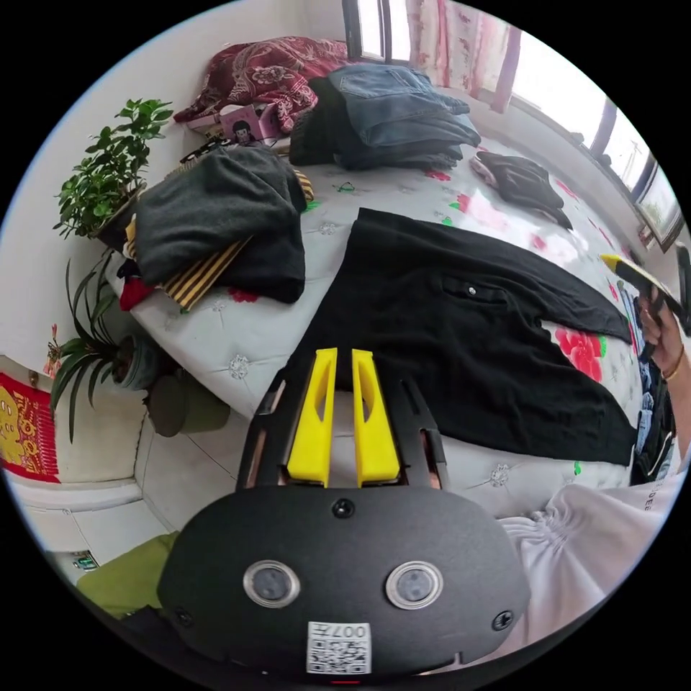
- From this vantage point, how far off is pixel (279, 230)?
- The depth is 27.9 centimetres.
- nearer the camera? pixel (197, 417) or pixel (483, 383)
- Pixel (483, 383), it seems.
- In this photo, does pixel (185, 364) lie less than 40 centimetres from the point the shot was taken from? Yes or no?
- yes
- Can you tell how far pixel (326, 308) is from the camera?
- 26.3 centimetres, roughly.
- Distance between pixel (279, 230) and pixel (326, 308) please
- Straight line: 15.8 centimetres.
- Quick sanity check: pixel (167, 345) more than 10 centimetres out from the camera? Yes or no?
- yes
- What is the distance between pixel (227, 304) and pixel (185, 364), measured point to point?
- About 12.4 centimetres, straight-line.
